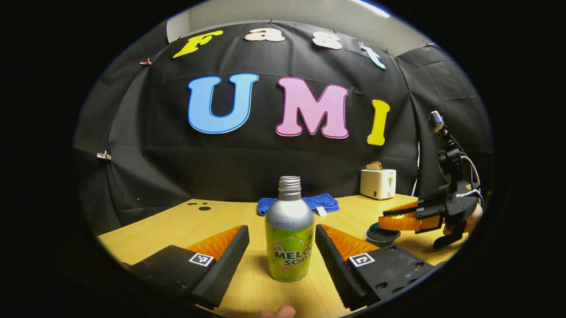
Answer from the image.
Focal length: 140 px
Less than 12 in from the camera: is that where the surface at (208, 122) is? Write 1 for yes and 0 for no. 0
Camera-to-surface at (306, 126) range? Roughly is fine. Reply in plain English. Along the camera's viewing axis, the surface at (306, 126) is 20 in out.
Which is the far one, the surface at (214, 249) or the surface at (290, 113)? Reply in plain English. From the camera's viewpoint, the farther of the surface at (214, 249) and the surface at (290, 113) is the surface at (290, 113).
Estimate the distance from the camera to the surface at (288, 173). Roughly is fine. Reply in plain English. The surface at (288, 173) sits 21 in from the camera.
